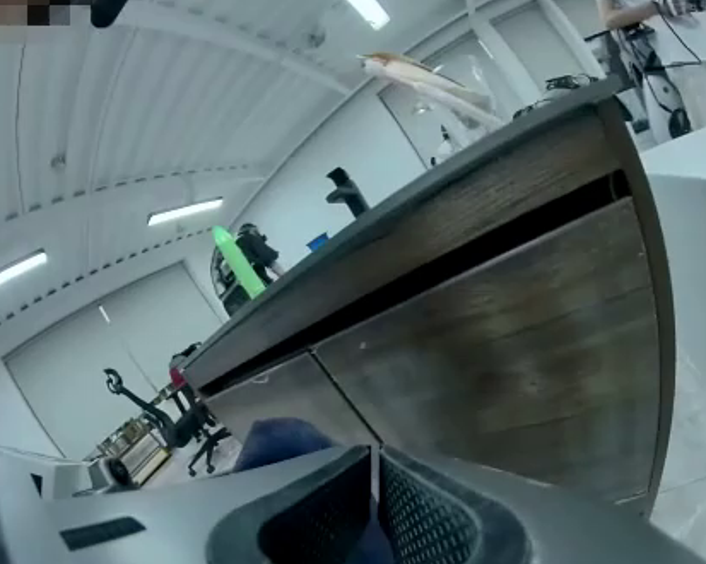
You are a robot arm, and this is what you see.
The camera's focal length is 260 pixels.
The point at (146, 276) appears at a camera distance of 3.940 metres.
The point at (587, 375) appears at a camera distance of 0.189 metres.
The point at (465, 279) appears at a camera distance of 0.217 metres.
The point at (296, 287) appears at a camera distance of 0.289 metres.
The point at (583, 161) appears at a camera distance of 0.147 metres.
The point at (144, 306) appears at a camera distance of 3.719 metres.
